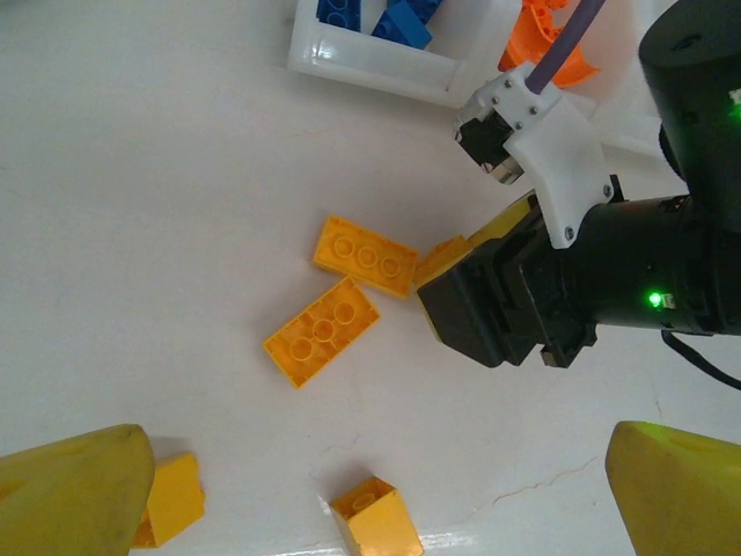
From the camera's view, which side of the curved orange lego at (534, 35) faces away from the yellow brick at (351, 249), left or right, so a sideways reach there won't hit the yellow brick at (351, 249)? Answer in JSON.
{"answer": "right"}
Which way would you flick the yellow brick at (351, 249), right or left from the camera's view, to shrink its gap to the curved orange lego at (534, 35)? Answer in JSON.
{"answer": "right"}
